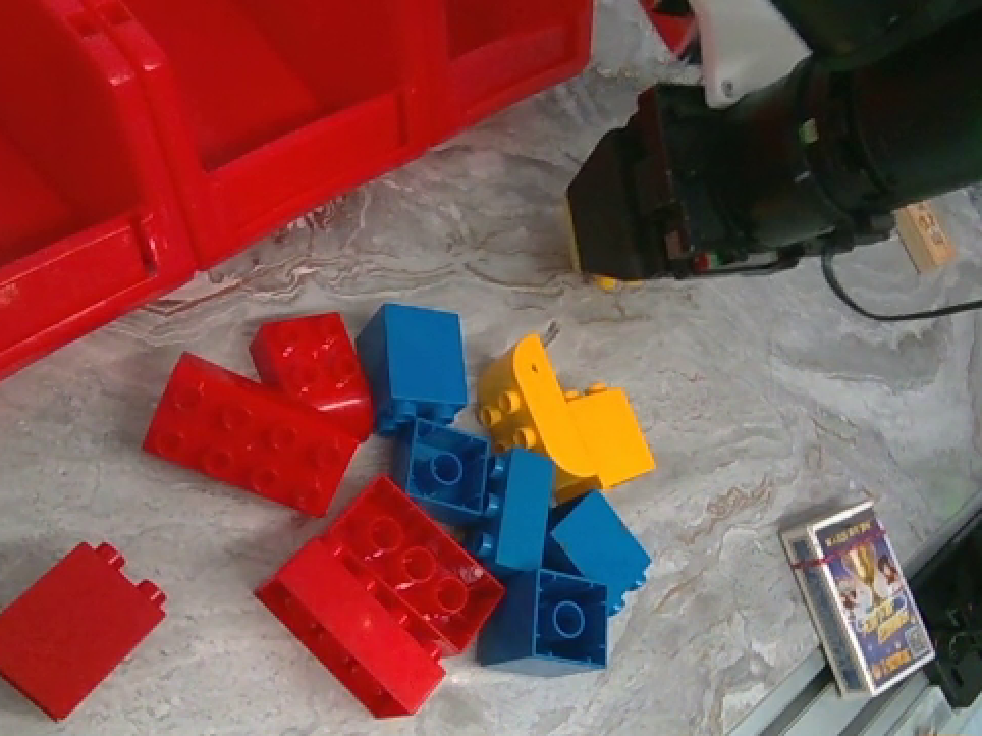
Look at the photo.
Is the blue lego located at (408, 347) narrower than 21 millimetres or not?
Answer: No
To head to the blue lego located at (408, 347), should the blue brick located at (544, 628) move down or up in the image?
Answer: Up
